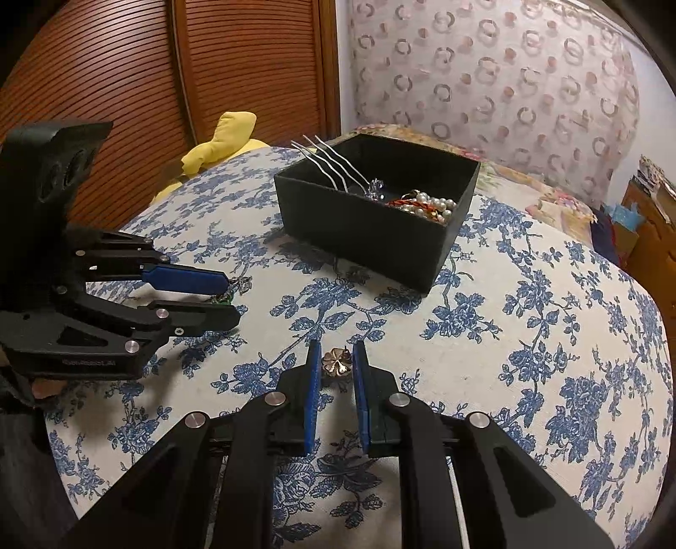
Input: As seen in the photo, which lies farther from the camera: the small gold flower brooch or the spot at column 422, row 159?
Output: spot at column 422, row 159
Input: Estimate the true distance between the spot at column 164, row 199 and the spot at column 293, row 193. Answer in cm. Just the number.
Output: 27.0
